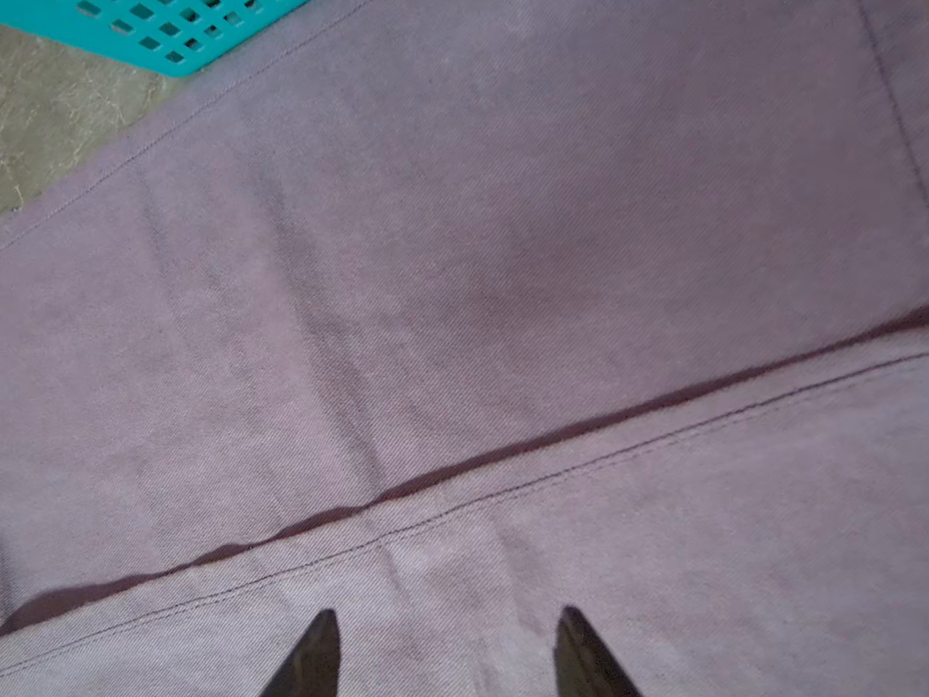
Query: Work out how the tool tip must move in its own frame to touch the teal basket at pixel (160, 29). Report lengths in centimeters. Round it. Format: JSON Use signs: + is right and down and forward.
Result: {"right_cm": -11, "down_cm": -12, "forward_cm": 16}
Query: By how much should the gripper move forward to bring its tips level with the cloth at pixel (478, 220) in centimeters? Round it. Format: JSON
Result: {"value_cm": 13}
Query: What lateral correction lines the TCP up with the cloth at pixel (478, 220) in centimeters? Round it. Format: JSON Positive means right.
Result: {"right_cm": 2}
